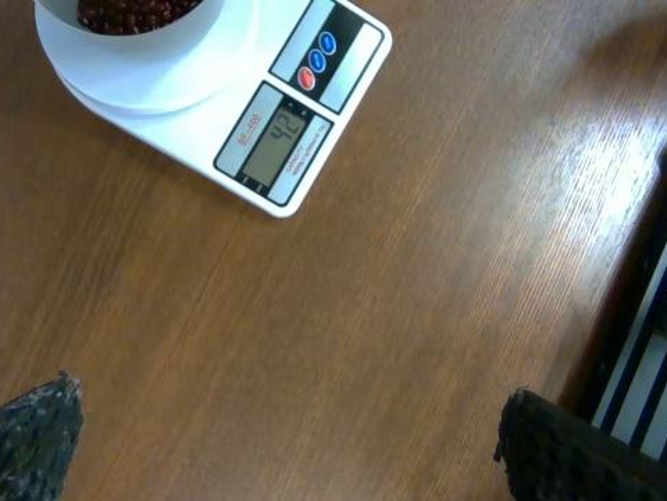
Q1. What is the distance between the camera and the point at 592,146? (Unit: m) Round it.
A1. 0.33 m

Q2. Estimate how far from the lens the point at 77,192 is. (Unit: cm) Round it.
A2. 30 cm

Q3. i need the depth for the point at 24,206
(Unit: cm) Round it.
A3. 30 cm

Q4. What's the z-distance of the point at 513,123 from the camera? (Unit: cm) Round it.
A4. 33 cm

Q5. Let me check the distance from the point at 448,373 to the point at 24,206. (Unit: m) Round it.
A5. 0.31 m

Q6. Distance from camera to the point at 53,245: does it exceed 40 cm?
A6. nope

